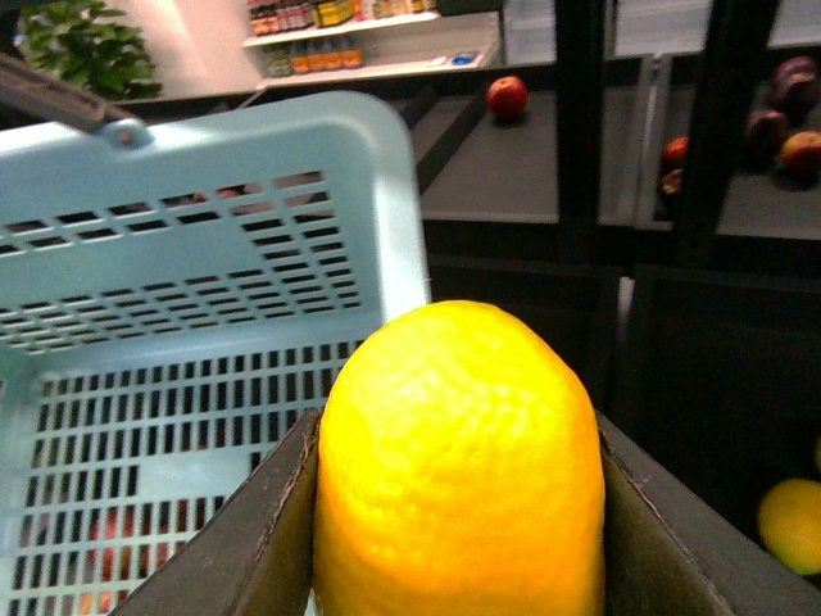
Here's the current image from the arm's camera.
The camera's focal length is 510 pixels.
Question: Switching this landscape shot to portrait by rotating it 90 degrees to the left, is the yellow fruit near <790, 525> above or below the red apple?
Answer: above

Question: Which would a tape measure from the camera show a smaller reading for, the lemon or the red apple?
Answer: the lemon

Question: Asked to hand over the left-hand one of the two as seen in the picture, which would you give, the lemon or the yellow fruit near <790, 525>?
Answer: the lemon

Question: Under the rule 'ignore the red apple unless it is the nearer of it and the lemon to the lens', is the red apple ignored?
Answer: yes

